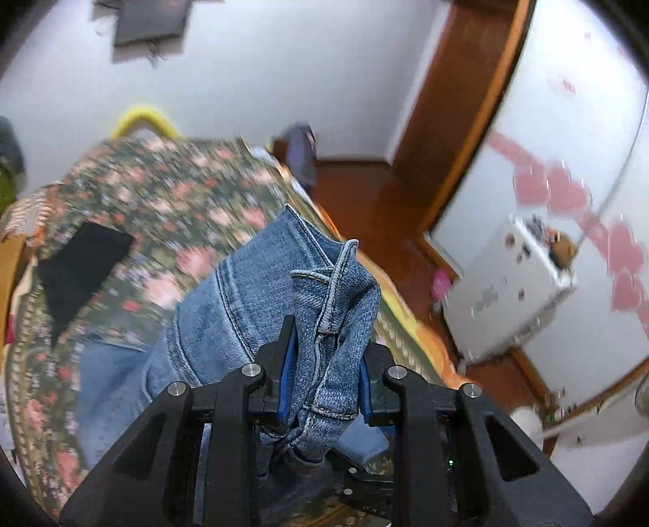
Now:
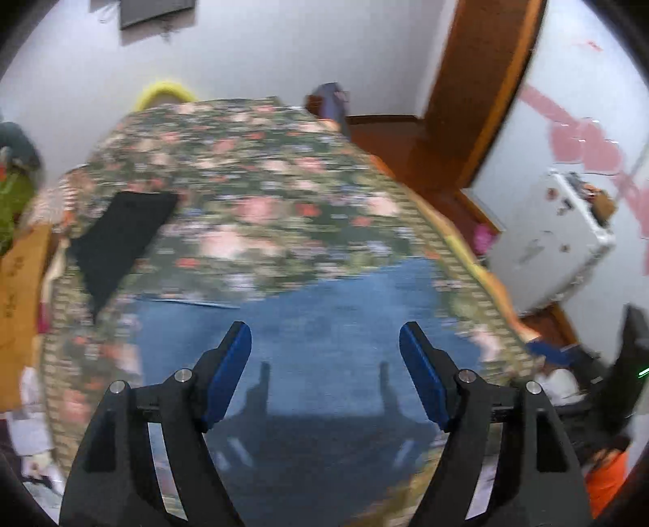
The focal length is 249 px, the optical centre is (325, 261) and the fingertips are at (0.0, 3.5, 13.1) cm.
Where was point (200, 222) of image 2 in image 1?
[146, 268]
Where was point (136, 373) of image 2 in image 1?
[82, 395]
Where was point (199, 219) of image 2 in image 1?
[146, 265]
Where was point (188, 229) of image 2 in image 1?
[134, 274]
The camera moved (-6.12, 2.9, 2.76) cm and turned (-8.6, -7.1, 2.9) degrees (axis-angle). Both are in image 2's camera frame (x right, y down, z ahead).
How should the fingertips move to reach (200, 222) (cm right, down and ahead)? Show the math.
Same point in image 1: (146, 268)
Lens distortion: too large to triangulate
Depth by eye ≈ 30.2 cm
Right of the camera ≈ -16.6 cm
Down from the camera ≈ -5.2 cm
From the fingertips = (right, down, depth) - fingertips = (-16.6, -5.2, 30.2) - (0.0, 3.5, 13.1) = (-16.6, -8.7, 17.1) cm
Between the fingers? no
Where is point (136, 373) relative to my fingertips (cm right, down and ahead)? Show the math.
Same point in image 1: (82, 395)
Lens distortion: too large to triangulate
Depth by eye ≈ 17.3 cm
Right of the camera ≈ -18.4 cm
Down from the camera ≈ 11.0 cm
From the fingertips = (right, down, depth) - fingertips = (-18.4, 11.0, 17.3) - (0.0, 3.5, 13.1) = (-18.4, 7.5, 4.2) cm
Between the fingers? no
